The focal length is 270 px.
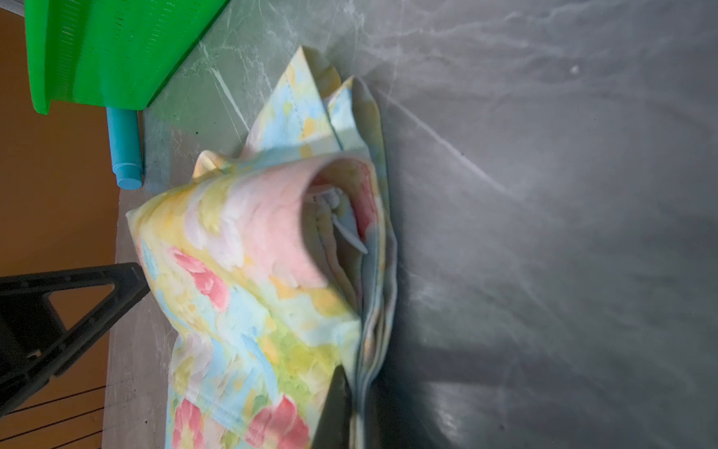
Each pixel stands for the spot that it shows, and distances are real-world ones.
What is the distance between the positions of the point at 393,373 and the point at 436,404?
0.053 ft

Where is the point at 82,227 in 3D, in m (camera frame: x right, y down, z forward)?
(-0.491, 0.006, 0.486)

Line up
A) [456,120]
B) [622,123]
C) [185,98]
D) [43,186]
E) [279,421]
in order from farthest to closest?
[43,186] > [185,98] > [279,421] > [456,120] > [622,123]

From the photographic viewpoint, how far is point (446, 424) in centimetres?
8.2

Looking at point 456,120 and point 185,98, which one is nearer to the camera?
point 456,120

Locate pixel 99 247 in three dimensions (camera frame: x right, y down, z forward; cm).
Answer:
(-47.3, 4.0, 49.8)

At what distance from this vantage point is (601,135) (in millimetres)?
63

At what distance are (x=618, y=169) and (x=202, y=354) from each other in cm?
19.5

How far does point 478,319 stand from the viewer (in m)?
0.078

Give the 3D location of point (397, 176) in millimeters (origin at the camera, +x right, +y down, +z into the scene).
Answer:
(14, -16, 99)

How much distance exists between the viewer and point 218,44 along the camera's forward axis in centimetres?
22.1

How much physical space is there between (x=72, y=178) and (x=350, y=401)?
2.145 feet

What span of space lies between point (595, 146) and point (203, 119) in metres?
0.262

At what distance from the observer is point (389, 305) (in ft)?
0.302

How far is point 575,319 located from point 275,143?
115mm

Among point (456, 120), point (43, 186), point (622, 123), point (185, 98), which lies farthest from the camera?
point (43, 186)

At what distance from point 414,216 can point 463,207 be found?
0.017 m

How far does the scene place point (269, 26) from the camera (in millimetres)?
168

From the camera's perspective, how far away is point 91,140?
502 mm

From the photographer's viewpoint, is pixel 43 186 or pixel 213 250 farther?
pixel 43 186

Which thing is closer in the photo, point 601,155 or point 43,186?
point 601,155

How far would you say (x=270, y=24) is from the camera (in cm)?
16.7

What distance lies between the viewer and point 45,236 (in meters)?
0.457
